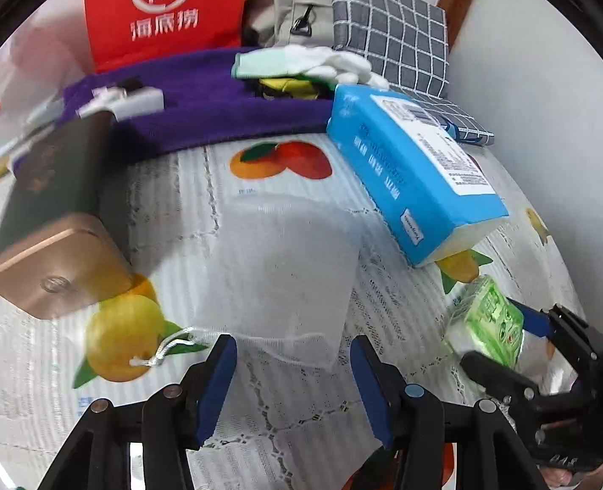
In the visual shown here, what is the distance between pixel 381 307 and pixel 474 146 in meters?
0.372

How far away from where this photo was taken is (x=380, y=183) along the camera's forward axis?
18.4cm

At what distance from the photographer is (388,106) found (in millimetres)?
182

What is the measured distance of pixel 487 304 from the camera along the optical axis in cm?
13.3

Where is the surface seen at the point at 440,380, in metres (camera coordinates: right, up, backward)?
(0.088, -0.082, -0.130)

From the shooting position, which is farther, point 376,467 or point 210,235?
point 210,235

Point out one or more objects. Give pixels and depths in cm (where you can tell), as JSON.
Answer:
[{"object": "checked cushion", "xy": [387, 35]}, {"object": "purple towel", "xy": [213, 103], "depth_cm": 17.6}, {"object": "translucent white drawstring pouch", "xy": [281, 277], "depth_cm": 15.0}, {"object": "fruit-print cloth", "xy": [298, 424], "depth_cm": 10.6}, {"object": "big blue tissue pack", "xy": [417, 183], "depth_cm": 14.7}, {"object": "red bag", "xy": [162, 18]}]

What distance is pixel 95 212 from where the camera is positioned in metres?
0.089

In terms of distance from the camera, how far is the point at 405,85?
0.359 m

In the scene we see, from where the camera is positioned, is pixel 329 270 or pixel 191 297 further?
pixel 329 270

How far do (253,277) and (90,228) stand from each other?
92 mm

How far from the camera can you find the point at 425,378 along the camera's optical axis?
0.424 ft

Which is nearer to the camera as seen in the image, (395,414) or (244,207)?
(395,414)

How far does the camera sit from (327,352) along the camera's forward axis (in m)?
0.130

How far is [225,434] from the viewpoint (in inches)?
3.78

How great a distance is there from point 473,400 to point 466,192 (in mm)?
140

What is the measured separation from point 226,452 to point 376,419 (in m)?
0.077

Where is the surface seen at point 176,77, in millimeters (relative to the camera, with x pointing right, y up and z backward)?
(-162, 231, -266)
